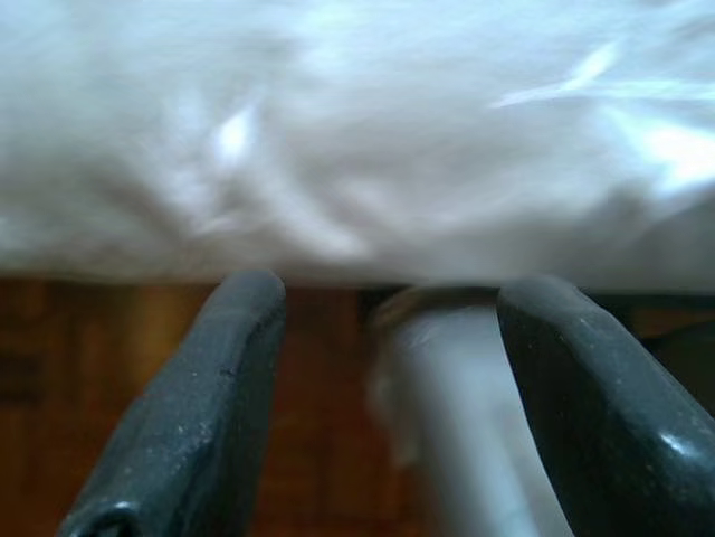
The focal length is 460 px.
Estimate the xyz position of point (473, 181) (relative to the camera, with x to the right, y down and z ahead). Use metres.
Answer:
(0.044, -0.033, 0.174)

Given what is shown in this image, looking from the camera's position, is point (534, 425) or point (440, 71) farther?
point (440, 71)

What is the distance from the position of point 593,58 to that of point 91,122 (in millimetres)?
189

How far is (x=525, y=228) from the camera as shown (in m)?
0.178

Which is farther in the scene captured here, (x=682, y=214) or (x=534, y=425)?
(x=682, y=214)

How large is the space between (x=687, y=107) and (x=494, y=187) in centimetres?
7.5

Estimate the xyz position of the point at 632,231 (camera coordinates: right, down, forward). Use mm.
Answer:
(107, -14, 175)

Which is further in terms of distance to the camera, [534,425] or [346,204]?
[346,204]

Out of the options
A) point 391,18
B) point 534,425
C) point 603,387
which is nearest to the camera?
point 603,387

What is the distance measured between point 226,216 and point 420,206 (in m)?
0.078

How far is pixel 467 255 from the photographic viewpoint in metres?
0.186

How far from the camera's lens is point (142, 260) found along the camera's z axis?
19.6cm

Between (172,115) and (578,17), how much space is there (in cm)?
15.4

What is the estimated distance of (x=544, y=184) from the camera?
0.172 metres

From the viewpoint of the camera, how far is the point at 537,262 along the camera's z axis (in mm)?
186

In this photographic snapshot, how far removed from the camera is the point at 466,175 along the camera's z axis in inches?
6.83

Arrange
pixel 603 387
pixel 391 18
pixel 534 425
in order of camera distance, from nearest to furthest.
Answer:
1. pixel 603 387
2. pixel 534 425
3. pixel 391 18

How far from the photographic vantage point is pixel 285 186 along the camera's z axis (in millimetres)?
178

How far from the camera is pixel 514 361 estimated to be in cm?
9.3

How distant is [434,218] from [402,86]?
5.1 cm

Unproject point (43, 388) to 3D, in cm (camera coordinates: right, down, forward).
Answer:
(-58.6, 22.5, 83.4)

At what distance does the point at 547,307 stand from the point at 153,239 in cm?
16.3

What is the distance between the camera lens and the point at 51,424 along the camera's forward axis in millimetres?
837
